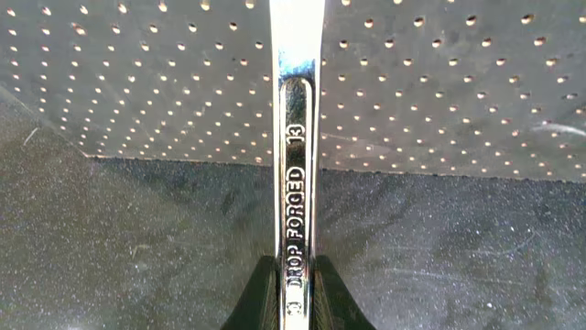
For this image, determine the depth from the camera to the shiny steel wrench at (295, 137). 7.4 centimetres
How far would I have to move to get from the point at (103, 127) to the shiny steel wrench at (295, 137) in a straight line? 27.9 centimetres
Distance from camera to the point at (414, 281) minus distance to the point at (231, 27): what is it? 6.5 centimetres
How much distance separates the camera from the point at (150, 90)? 23.1 centimetres
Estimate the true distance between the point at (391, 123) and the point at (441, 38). 7.5 centimetres
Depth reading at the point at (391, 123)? 22.7 centimetres
